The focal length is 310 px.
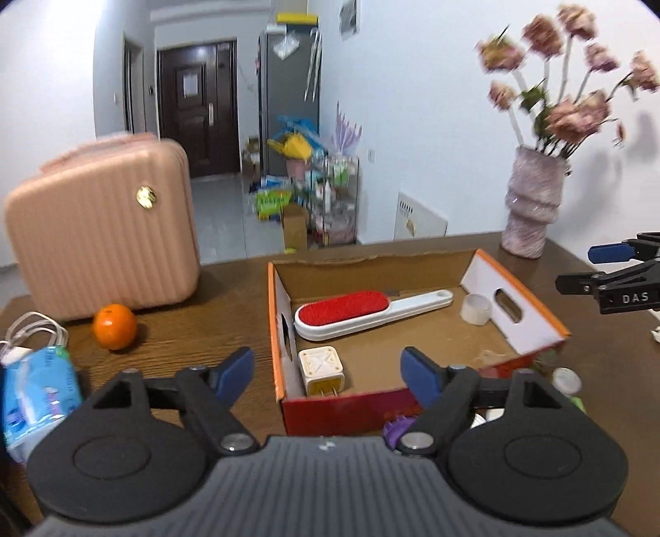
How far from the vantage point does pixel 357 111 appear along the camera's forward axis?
184.4 cm

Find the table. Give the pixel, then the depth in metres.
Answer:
(198, 331), 0.379 metres

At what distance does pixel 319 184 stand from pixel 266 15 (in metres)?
3.233

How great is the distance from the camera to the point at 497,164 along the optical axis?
87.7 centimetres

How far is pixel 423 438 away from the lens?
61 mm

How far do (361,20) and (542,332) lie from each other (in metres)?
2.073

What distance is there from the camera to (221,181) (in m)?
4.012

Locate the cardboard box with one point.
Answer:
(413, 343)

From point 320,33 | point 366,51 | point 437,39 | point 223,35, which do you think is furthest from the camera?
point 223,35

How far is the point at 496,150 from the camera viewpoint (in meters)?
0.866

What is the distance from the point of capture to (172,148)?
348mm

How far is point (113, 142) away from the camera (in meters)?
0.327

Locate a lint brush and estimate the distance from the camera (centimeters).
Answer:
[363, 314], 37.4 centimeters

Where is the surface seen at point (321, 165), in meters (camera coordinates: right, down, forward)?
(-0.046, -0.748, 1.999)

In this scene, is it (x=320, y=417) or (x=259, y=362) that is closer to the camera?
(x=320, y=417)

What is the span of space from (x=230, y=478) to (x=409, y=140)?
1.546m

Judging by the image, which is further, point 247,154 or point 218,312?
point 247,154

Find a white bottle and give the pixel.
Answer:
(567,380)

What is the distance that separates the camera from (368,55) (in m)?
1.526

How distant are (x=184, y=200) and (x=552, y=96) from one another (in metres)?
0.902

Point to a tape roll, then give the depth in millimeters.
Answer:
[475, 309], 389 millimeters

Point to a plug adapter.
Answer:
(322, 368)

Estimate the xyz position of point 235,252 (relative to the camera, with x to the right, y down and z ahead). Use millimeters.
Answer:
(-695, -175, 2233)
